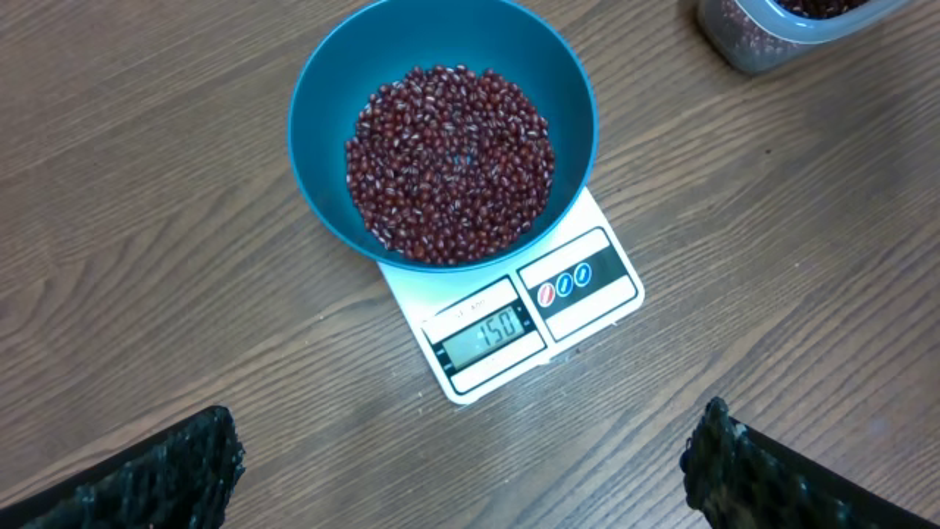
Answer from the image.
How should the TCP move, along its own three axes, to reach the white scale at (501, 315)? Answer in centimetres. Right by 2.0 cm, down by 9.9 cm, forward by 20.3 cm
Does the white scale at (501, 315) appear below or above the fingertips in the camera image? Above
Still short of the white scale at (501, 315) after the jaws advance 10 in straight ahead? Nope
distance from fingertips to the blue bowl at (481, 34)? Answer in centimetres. 27.2 cm
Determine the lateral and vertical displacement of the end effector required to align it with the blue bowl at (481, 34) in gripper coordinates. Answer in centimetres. Right by 0.6 cm, up by 7.1 cm
